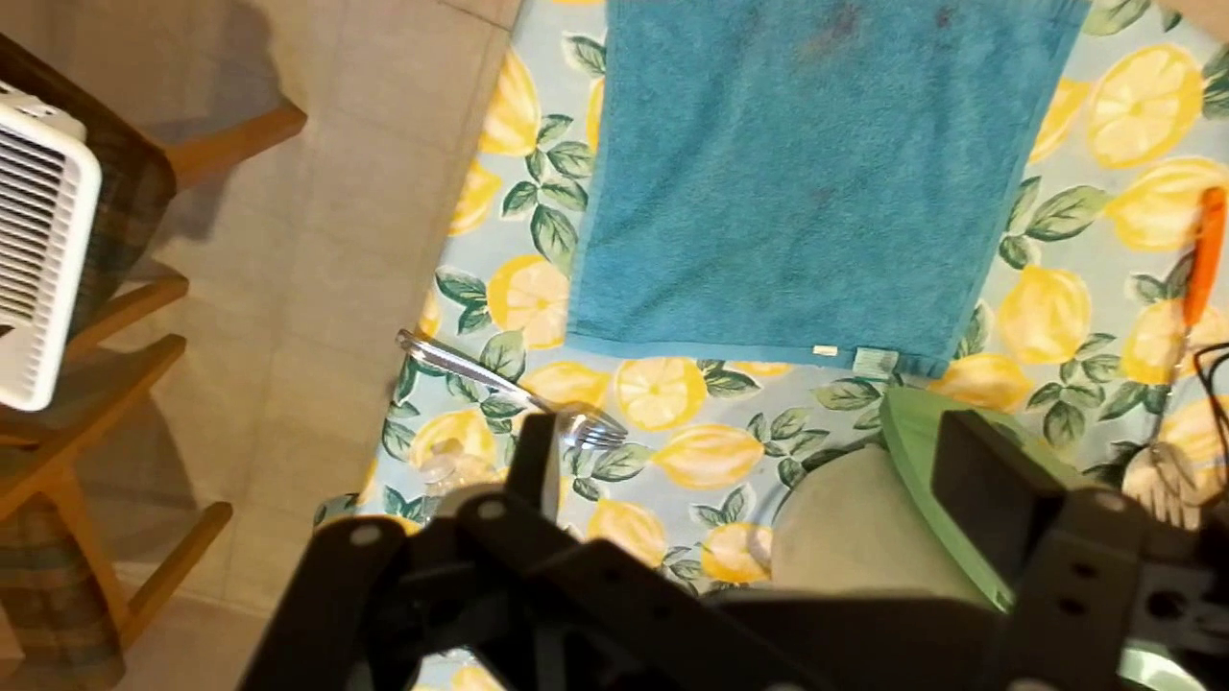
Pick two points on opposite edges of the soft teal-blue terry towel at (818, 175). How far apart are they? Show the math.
True size ≈ 29.6 cm
Endpoints: (596, 162), (1013, 188)
Apparent size = √((1013 - 596)² + (188 - 162)²) = 418 px
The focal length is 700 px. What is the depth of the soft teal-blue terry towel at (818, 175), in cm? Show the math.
Depth = focal length × true size / apparent size = 700 × 29.6 / 418 = 49.6 cm
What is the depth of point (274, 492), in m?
1.545
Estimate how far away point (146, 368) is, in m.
1.314
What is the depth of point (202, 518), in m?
1.499
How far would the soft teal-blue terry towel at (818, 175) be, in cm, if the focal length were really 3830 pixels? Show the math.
Depth = focal length × true size / apparent size = 3830 × 29.6 / 418 = 271.2 cm
